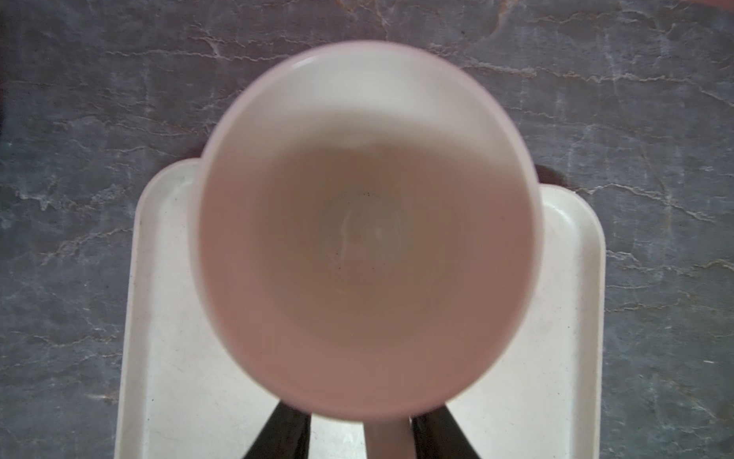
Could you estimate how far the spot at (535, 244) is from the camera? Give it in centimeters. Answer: Roughly 6.3 cm
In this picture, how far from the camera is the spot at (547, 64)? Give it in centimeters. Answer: Roughly 17.5 cm
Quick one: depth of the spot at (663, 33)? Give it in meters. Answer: Roughly 0.178 m
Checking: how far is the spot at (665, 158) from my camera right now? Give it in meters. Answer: Roughly 0.176 m
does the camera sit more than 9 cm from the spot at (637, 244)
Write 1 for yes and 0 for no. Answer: 1
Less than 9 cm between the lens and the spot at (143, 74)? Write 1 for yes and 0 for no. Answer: 0
